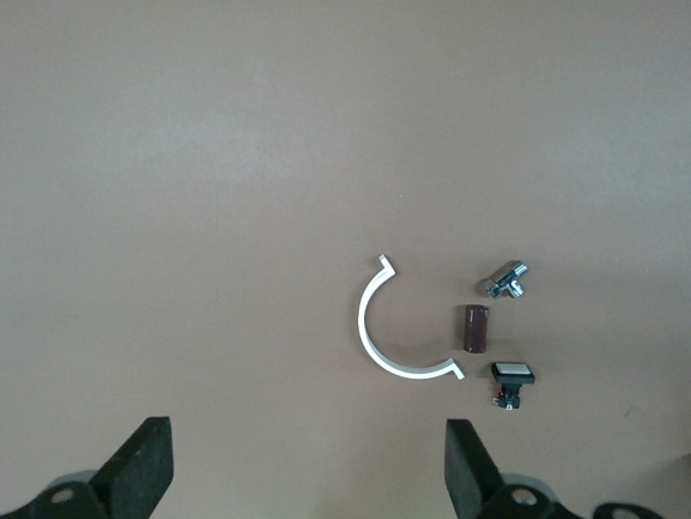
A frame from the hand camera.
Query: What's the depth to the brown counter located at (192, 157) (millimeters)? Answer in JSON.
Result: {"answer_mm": 631}
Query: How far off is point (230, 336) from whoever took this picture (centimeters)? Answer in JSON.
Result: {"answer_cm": 66.2}
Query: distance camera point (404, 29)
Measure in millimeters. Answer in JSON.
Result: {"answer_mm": 596}
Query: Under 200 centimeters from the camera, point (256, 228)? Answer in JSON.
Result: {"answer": true}
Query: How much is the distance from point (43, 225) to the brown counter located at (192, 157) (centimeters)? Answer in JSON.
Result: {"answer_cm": 24.2}
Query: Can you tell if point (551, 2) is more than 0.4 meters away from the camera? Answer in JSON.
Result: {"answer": true}
